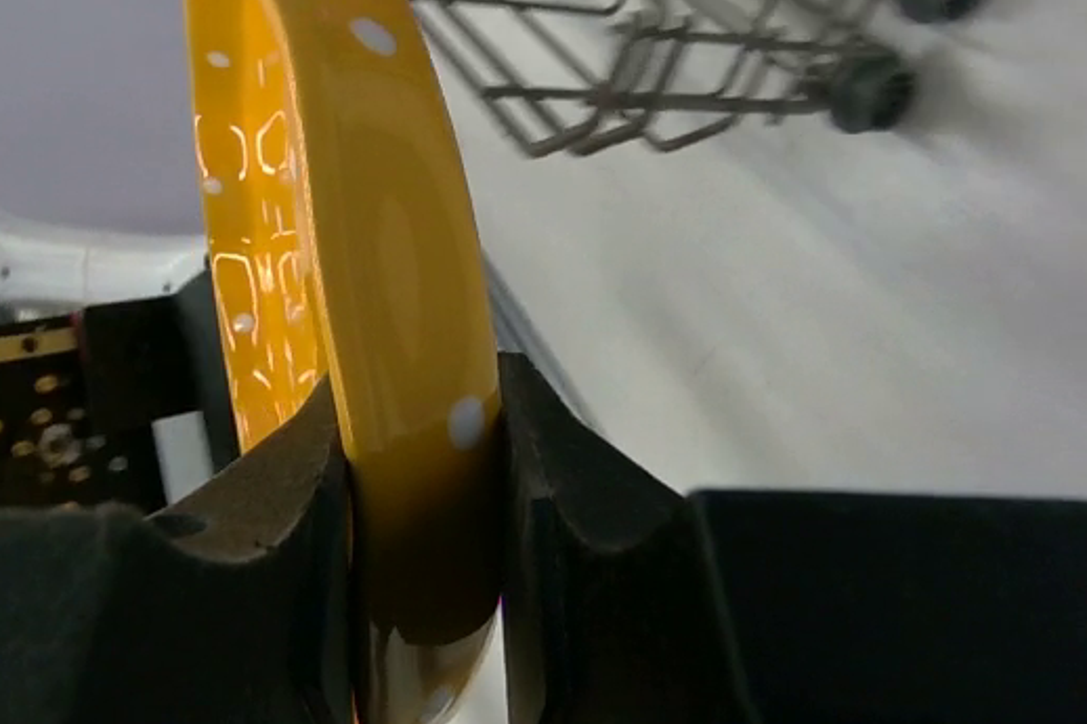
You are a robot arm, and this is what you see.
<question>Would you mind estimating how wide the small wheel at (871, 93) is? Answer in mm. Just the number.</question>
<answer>35</answer>
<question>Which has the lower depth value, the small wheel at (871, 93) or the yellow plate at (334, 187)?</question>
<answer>yellow plate</answer>
